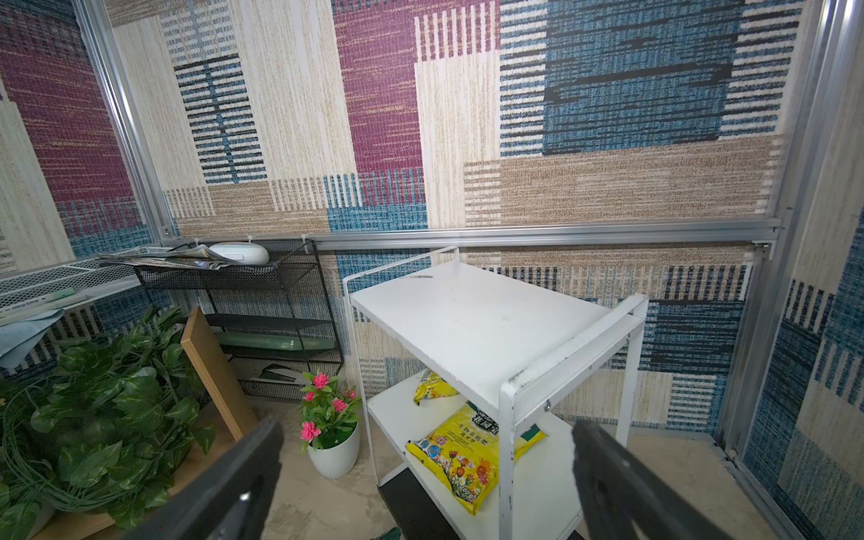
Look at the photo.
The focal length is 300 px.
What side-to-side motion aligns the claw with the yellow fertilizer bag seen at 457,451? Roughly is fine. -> 0.04 meters to the right
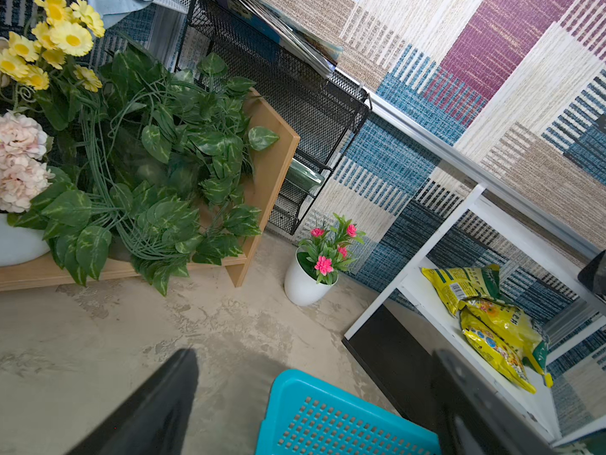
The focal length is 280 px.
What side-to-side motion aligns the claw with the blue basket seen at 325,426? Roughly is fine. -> 0.01 meters to the right
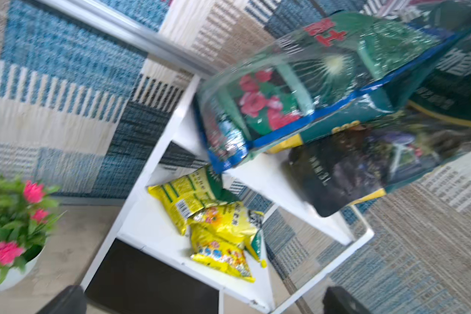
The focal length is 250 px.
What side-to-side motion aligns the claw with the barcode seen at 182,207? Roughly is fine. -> 0.04 meters to the left
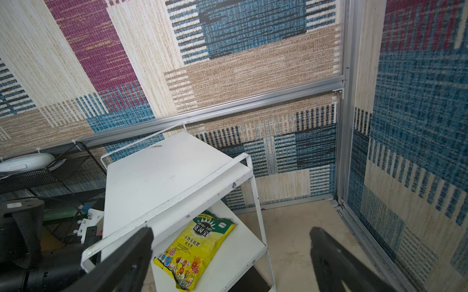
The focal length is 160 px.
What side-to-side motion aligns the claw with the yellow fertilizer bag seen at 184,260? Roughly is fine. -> 0.09 meters to the left
